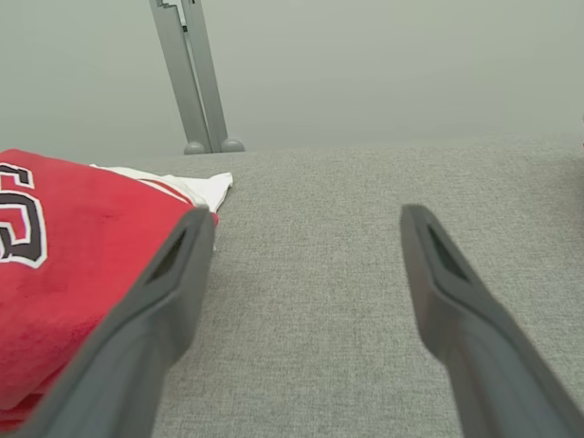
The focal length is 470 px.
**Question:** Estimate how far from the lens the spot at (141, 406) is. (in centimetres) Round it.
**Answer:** around 7 centimetres

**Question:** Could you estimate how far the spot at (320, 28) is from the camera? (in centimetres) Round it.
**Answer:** around 70 centimetres

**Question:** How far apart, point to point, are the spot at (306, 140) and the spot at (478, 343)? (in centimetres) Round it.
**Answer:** around 75 centimetres

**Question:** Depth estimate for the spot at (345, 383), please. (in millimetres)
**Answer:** around 228 millimetres

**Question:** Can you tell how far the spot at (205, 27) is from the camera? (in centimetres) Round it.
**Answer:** around 71 centimetres

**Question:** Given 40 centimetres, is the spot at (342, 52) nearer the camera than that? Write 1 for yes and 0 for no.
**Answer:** 0

